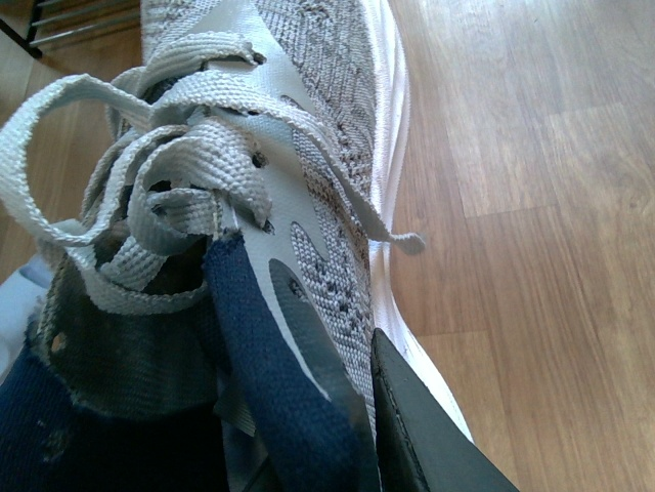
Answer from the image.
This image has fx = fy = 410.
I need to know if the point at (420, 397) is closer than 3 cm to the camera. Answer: no
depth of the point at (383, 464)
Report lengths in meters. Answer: approximately 0.077 m
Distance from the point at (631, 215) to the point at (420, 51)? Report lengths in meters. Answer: approximately 0.374 m
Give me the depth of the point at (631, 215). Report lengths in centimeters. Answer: approximately 48.1 cm
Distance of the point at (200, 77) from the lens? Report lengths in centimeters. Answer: approximately 8.4 cm
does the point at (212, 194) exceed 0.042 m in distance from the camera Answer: yes
